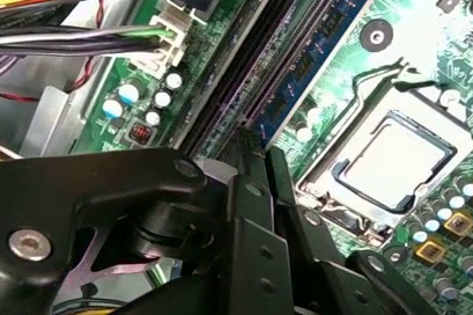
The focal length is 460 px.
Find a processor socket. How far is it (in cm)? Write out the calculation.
Location: (400, 143)
Endpoints: (345, 228), (436, 87)
Size in the image = sqrt((436 - 345)**2 + (228 - 87)**2) = 168 px
True size ~ 7.1 cm
Distance = focal length * true size / size in the image = 460 * 7.1 / 168 = 19.4 cm
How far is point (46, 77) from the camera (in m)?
0.20
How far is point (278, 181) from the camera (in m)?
0.15
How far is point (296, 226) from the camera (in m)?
0.13
